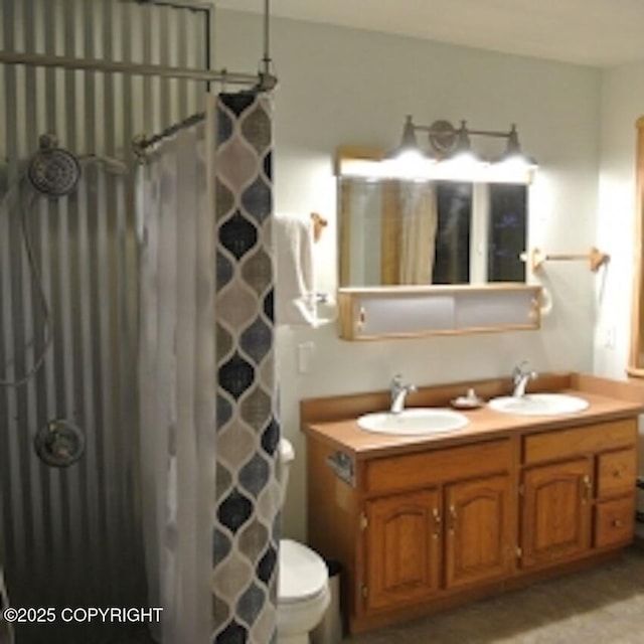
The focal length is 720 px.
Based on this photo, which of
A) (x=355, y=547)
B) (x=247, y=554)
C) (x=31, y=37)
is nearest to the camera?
(x=247, y=554)

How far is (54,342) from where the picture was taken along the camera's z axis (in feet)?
7.91

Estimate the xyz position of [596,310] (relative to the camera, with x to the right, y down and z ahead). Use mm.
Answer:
(1523, -64, 4004)

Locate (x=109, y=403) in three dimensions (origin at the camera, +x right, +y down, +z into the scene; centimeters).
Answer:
(-74, 28, 251)

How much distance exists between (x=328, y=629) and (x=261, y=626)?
1029mm

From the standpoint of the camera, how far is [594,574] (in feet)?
11.4

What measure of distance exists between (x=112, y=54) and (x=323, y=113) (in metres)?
1.01

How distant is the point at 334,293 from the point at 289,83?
0.93m

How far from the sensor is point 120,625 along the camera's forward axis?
8.45 feet

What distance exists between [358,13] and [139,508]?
7.04 ft

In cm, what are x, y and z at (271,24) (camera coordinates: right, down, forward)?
(-21, -124, 301)

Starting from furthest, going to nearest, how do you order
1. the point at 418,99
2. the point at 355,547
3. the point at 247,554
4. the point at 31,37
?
1. the point at 418,99
2. the point at 355,547
3. the point at 31,37
4. the point at 247,554

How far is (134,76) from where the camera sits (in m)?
2.50

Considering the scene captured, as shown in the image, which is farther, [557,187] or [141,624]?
[557,187]

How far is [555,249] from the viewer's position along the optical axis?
3.84m

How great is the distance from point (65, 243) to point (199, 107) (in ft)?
2.30

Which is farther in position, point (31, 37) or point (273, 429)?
point (31, 37)

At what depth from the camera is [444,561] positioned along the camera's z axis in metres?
3.04

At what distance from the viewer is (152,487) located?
2422 mm

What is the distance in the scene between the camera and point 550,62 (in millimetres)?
3713

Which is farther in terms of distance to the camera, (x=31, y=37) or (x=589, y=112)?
(x=589, y=112)

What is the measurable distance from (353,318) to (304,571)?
1111 millimetres

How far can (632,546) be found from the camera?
373 centimetres
